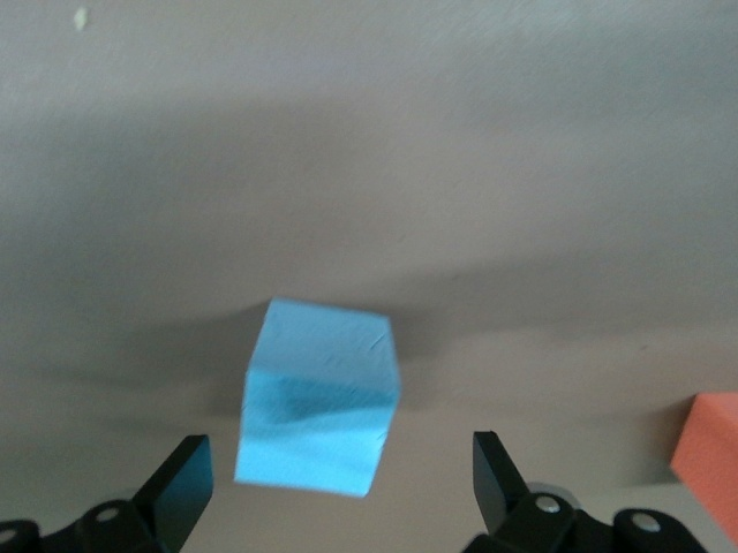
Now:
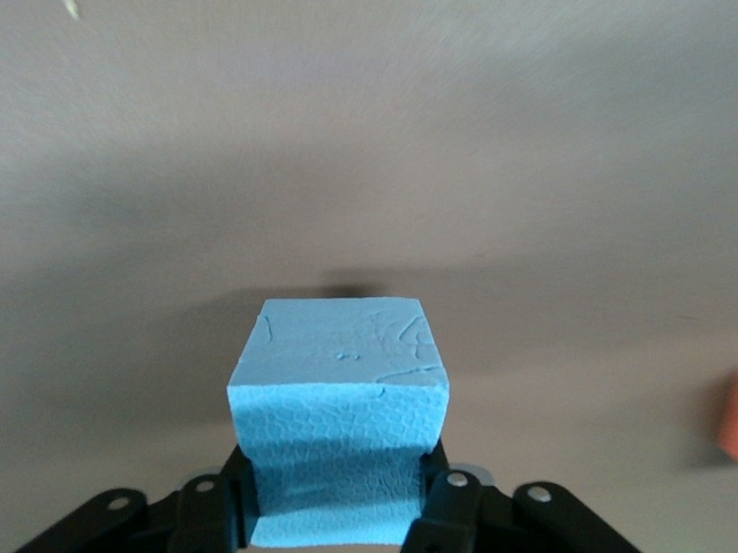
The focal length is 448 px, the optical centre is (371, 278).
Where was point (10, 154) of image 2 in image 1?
[19, 149]
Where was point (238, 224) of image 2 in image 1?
[232, 229]
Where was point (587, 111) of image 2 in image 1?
[569, 150]
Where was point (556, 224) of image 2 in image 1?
[531, 251]
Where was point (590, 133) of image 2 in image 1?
[570, 170]
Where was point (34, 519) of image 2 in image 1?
[23, 483]
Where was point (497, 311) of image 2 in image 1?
[470, 327]
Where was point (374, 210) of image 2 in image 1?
[361, 226]
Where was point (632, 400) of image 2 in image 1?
[589, 415]
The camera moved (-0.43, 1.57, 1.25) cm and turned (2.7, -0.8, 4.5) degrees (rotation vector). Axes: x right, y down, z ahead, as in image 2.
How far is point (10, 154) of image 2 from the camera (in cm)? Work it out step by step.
Match in image 1: (19, 149)
Lens distortion: small
Without the rotation = (19, 149) rotated by (-2.7, 0.8, -4.5) degrees = (25, 200)
Disparity in y = 200 - 154 = 46 px
Pixels from centre = 200 - 278 = -78 px
Depth = (focal length * move down - pixels from centre * move ahead) / disparity = (448 * 1.57 - (-78) * 1.25) / 46 = (703.36 - (-97.5)) / 46 = 800.86 / 46 = 17.4 cm
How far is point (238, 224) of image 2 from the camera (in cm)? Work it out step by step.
Match in image 1: (232, 229)
Lens distortion: small
Without the rotation = (232, 229) rotated by (-2.7, 0.8, -4.5) degrees = (237, 261)
Disparity in y = 261 - 224 = 37 px
Pixels from centre = 261 - 278 = -17 px
Depth = (focal length * move down - pixels from centre * move ahead) / disparity = (448 * 1.57 - (-17) * 1.25) / 37 = (703.36 - (-21.25)) / 37 = 724.61 / 37 = 19.6 cm
